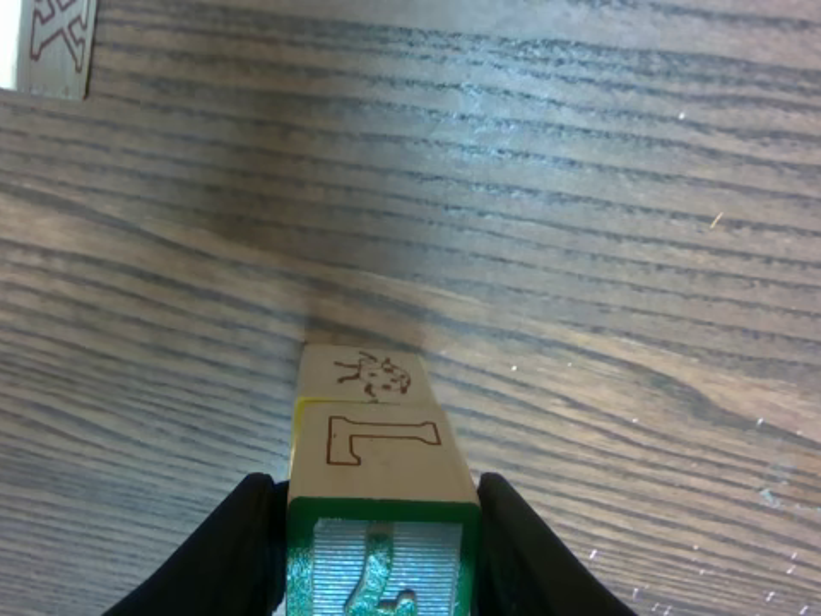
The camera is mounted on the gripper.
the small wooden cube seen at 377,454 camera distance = 10 cm.
